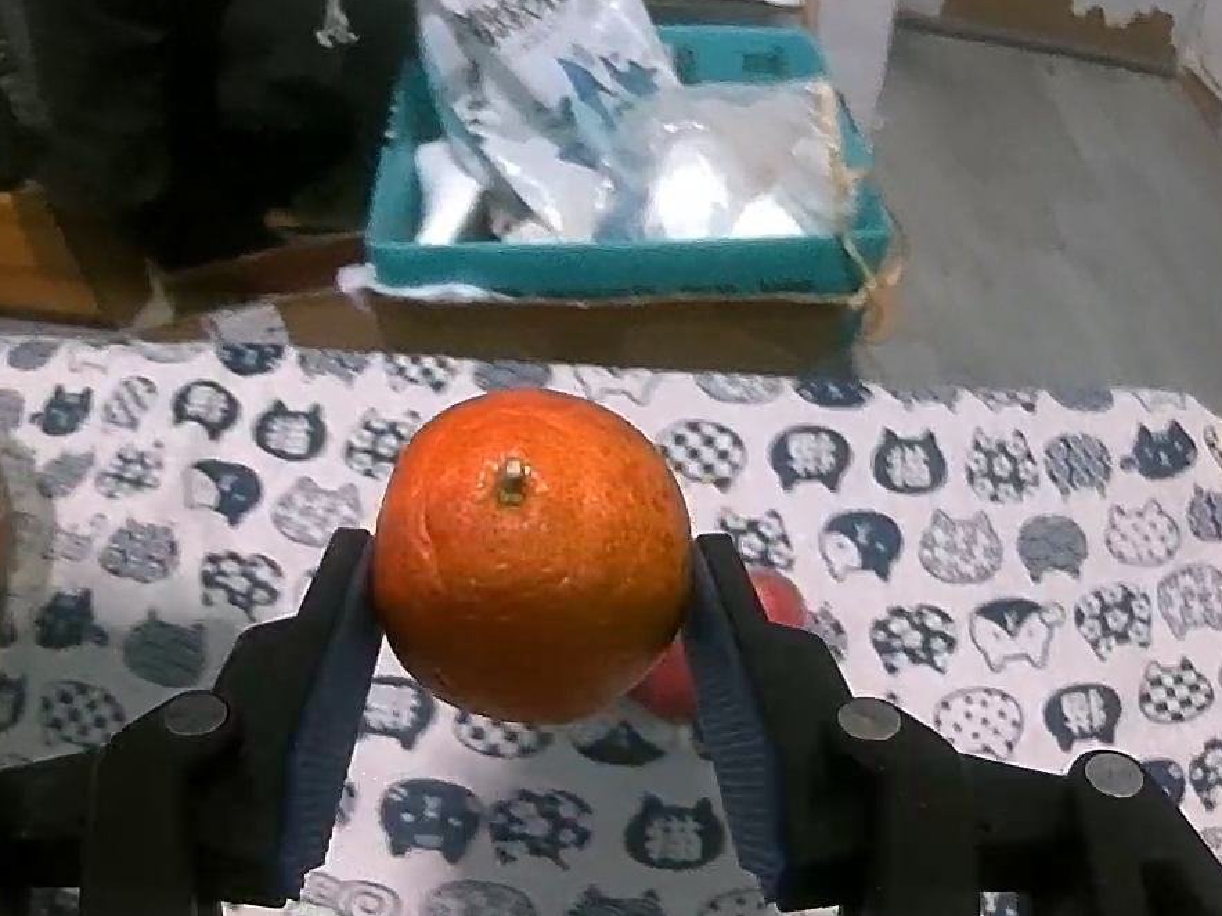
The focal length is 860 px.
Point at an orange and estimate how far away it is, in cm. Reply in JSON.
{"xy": [530, 537], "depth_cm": 9.8}
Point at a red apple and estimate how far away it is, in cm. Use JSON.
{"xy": [669, 693], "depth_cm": 29.8}
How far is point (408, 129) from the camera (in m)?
0.656
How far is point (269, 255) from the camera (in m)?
0.875
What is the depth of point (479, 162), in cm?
63.0
